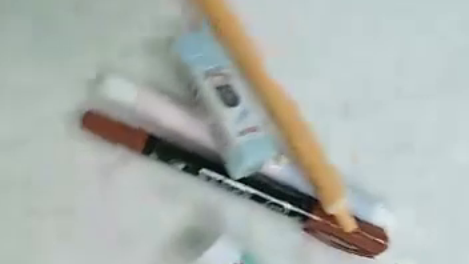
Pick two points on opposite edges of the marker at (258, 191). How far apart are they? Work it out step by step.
True span ≈ 13.8 cm
Opposite edges: (85, 112), (384, 250)
Span in pixels = √((384 − 85)² + (250 − 112)²) = 329 px
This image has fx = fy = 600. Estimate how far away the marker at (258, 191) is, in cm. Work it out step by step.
Distance = focal length × true span / span in pixels = 600 × 13.8 / 329 = 25.2 cm
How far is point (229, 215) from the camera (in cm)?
25.4
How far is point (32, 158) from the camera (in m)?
0.230
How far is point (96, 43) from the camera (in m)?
0.242
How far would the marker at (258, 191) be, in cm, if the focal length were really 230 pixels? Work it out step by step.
Distance = focal length × true span / span in pixels = 230 × 13.8 / 329 = 9.6 cm
